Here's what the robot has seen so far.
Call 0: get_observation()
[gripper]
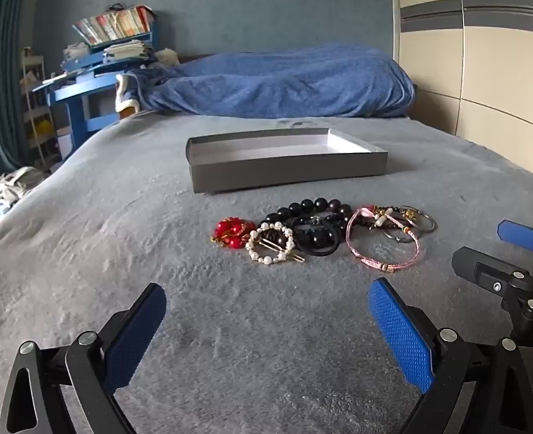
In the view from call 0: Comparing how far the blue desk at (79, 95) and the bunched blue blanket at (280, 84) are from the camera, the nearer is the bunched blue blanket.
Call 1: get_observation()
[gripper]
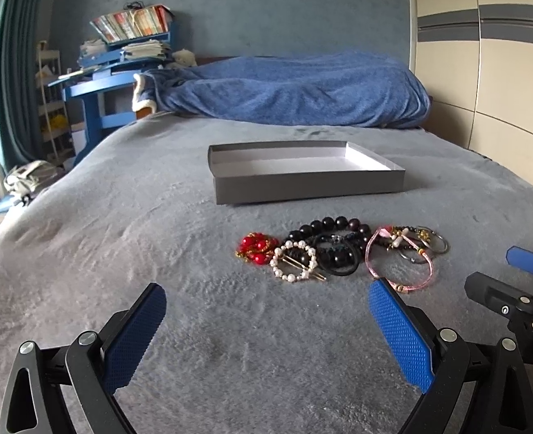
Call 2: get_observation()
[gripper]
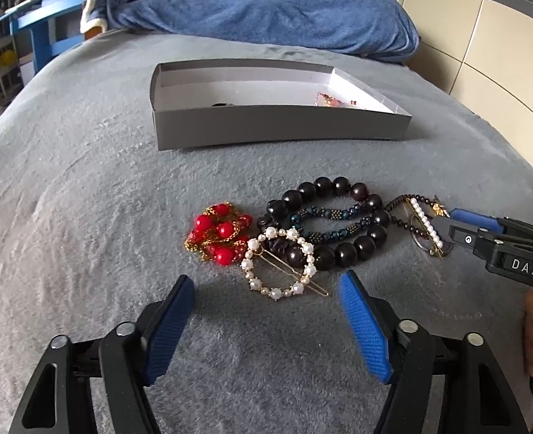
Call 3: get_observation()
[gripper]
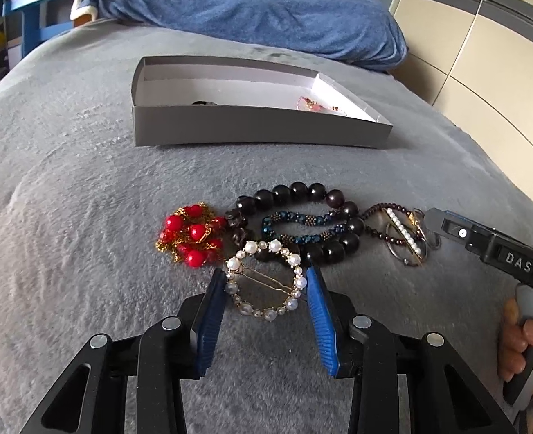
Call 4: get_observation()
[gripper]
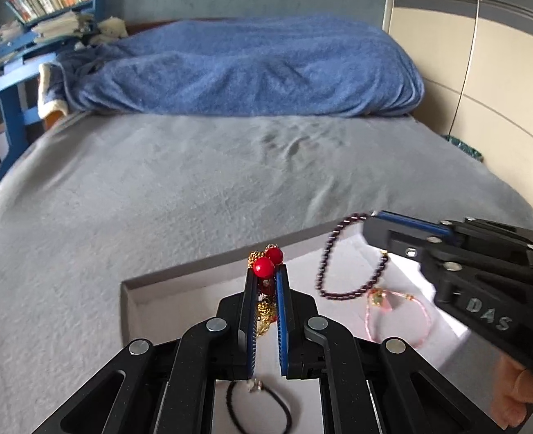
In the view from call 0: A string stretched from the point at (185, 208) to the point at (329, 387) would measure 234 millimetres.
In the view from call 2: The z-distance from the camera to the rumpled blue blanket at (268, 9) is 704 millimetres.
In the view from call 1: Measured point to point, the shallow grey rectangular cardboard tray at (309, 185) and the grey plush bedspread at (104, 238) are 261 millimetres apart.
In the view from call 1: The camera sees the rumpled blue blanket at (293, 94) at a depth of 1000 millimetres.
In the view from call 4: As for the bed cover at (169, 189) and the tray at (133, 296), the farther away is the bed cover.
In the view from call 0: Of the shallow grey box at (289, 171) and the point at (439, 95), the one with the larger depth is the point at (439, 95).
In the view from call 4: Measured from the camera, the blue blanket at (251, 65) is 690 millimetres away.
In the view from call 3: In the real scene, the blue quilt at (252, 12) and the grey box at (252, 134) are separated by 836 millimetres, point to point.
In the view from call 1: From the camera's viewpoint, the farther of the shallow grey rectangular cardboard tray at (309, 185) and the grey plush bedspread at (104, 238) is the shallow grey rectangular cardboard tray.
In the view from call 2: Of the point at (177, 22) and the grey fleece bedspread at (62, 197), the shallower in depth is the grey fleece bedspread at (62, 197).
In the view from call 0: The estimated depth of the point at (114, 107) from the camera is 1583 millimetres.
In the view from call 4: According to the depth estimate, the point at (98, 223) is 293 millimetres from the camera.
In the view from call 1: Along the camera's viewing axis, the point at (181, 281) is 197 millimetres out.
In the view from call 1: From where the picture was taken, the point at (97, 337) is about 64 millimetres away.
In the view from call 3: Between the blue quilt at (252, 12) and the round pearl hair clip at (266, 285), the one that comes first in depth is the round pearl hair clip.
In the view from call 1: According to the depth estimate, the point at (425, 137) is 871 millimetres from the camera.
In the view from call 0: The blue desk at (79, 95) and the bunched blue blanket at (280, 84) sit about 1326 millimetres from each other.
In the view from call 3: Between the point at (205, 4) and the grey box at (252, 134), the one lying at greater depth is the point at (205, 4).
